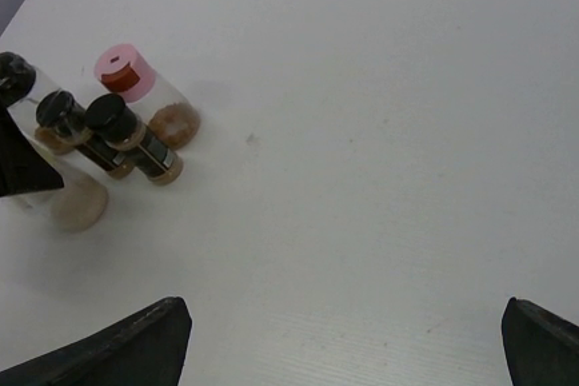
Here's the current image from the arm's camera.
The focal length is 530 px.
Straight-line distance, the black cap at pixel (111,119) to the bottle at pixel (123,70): 5.5 centimetres.
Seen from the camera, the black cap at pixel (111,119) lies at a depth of 46.2 centimetres.
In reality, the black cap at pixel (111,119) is 4.4 centimetres wide.
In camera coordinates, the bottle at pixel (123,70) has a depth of 48.3 centimetres.
